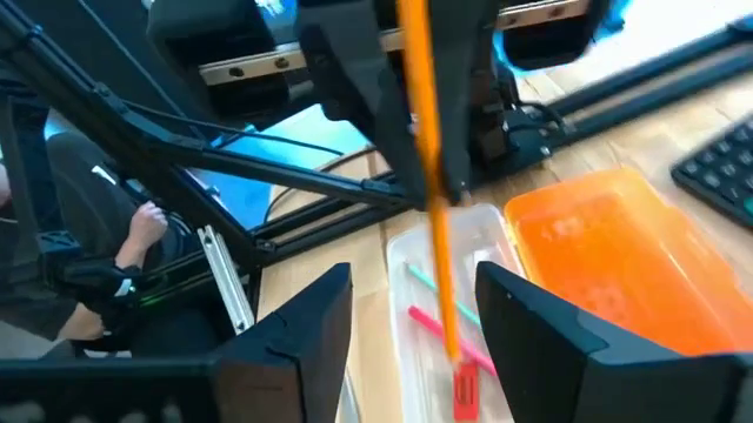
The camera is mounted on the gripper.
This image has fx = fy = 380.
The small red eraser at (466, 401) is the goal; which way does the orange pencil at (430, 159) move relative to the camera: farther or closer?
farther

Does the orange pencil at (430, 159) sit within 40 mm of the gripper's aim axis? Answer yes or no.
yes

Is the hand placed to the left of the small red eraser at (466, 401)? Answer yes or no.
yes

